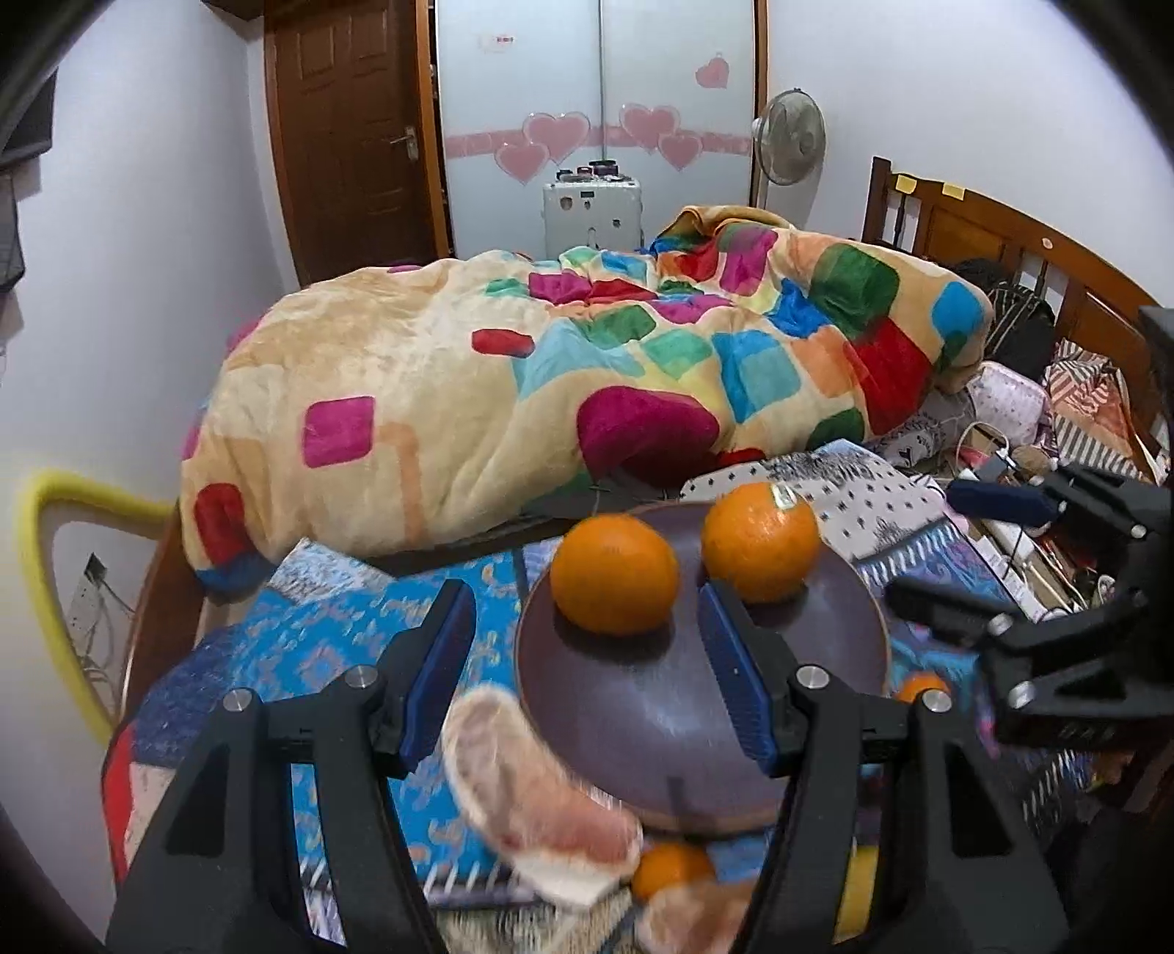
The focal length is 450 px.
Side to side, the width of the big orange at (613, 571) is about 6cm.
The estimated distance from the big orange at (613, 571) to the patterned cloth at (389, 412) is 35cm.
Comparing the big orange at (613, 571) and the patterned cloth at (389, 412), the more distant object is the patterned cloth.
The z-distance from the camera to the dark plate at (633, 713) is 19cm.
